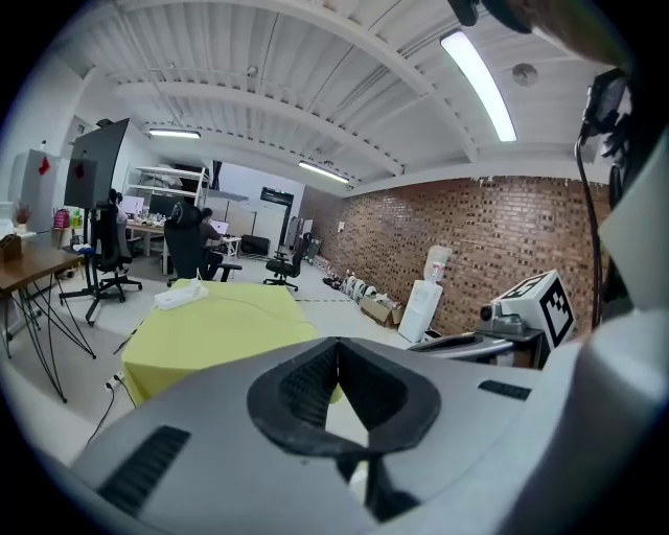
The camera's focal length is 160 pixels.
<question>Pixel x=286, y=271 vs pixel x=434, y=353, which is nearer the lens?</question>
<answer>pixel x=434, y=353</answer>
<question>Pixel x=338, y=123 further away than pixel x=392, y=158?</question>
<answer>No</answer>
<question>What's the camera's distance to pixel x=281, y=334 in centimeters? A rough figure will do. Digits only.</question>
<answer>50</answer>
<question>How far are pixel x=286, y=271 and pixel x=434, y=353 from each other in centimeters? A rough figure will do. Digits only.</question>
<answer>257</answer>
<question>Between pixel x=385, y=201 and pixel x=392, y=158, what's the distance in centimeters? A rough figure will do. Digits only.</question>
<answer>90</answer>
